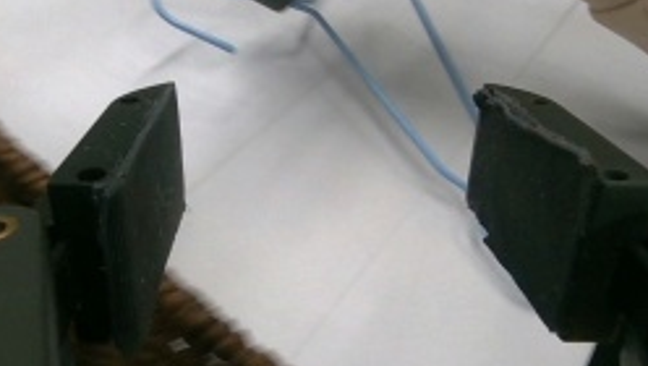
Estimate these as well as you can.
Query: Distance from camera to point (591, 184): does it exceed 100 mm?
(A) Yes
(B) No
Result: B
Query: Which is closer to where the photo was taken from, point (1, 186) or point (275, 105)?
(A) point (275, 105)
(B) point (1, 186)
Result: B
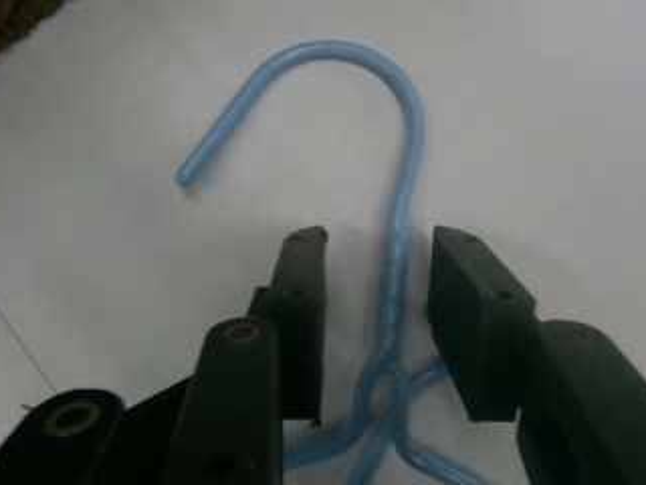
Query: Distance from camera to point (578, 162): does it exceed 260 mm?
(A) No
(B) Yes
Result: A
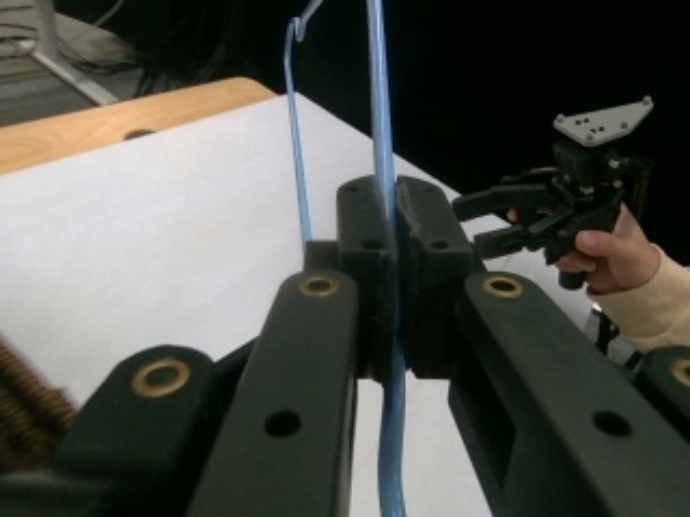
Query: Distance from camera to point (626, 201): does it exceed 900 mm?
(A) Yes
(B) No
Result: B
